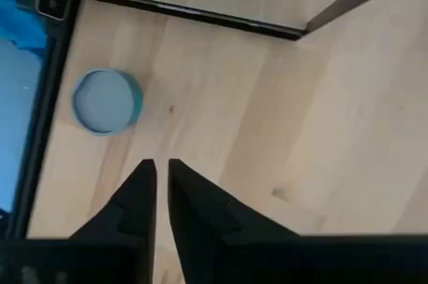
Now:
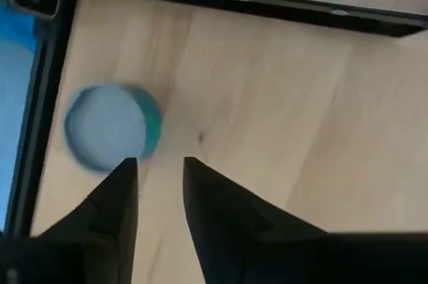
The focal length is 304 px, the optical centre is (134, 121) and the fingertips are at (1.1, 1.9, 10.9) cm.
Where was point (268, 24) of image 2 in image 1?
[215, 29]
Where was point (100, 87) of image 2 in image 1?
[100, 71]
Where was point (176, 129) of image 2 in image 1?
[154, 103]
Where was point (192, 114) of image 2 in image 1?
[165, 93]
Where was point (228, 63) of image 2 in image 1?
[190, 56]
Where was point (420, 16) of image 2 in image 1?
[296, 29]
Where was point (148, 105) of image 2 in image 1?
[134, 85]
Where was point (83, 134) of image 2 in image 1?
[86, 107]
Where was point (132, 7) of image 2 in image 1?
[121, 13]
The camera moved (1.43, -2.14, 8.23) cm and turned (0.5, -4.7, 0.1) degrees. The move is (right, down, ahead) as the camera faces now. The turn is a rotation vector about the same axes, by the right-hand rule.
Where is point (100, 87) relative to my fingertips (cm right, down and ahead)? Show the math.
In image 1: (100, 71)
Lens distortion: small
Corrected for the turn = (100, 71) rotated by (-0.5, 4.7, -0.1) degrees = (125, 74)
Disparity in x = 125 − 100 = 25 px
Pixels from centre = 125 − 134 = -9 px
Depth = (focal length × move right − pixels from centre × move ahead) / disparity = (304 × 1.43 − (-9) × 8.23) / 25 = (434.72 − (-74.07)) / 25 = 508.79 / 25 = 20.4 cm
Right of the camera = (x − centre x) × depth / focal length = (100 − 134) × 20.4 / 304 = -2.3 cm
Down from the camera = (y − centre y) × depth / focal length = (87 − 121) × 20.4 / 304 = -2.3 cm
From the fingertips = (right, down, depth) − fingertips = (-2.3, -2.3, 20.4) − (1.1, 1.9, 10.9) = (-3.4, -4.2, 9.5) cm
Between the fingers? no
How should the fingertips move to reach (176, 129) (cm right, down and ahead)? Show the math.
In image 1: (154, 103)
Lens distortion: small
Corrected for the turn = (154, 103) rotated by (-0.5, 4.7, -0.1) degrees = (179, 105)
Disparity in y = 105 − 129 = -24 px
Pixels from centre = 105 − 121 = -16 px
Depth = (focal length × move down − pixels from centre × move ahead) / disparity = (304 × (-2.14) − (-16) × 8.23) / (-24) = (-650.56 − (-131.68)) / (-24) = -518.88 / (-24) = 21.6 cm
Right of the camera = (x − centre x) × depth / focal length = (176 − 134) × 21.6 / 304 = 3.0 cm
Down from the camera = (y − centre y) × depth / focal length = (129 − 121) × 21.6 / 304 = 0.6 cm
From the fingertips = (right, down, depth) − fingertips = (3.0, 0.6, 21.6) − (1.1, 1.9, 10.9) = (1.9, -1.3, 10.7) cm
Between the fingers? no
